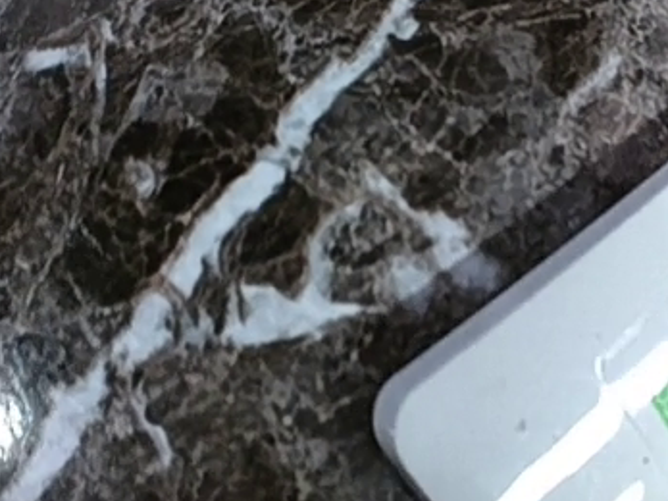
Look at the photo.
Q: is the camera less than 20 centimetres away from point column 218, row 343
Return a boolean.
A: true
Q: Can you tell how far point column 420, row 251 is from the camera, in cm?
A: 10.2 centimetres
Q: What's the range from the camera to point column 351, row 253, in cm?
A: 10.0 centimetres
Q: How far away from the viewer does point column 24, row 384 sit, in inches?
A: 3.6 inches
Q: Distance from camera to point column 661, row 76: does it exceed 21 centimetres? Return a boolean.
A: false
